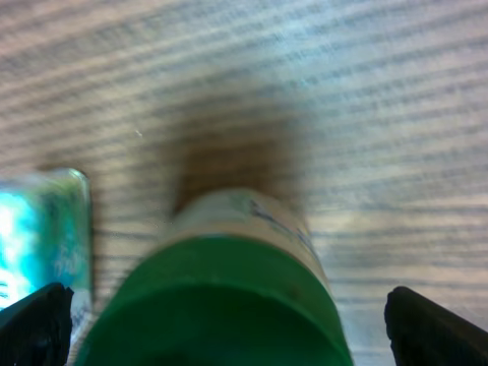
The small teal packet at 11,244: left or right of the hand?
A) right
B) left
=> B) left
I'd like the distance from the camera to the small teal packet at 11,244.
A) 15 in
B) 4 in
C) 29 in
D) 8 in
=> B) 4 in
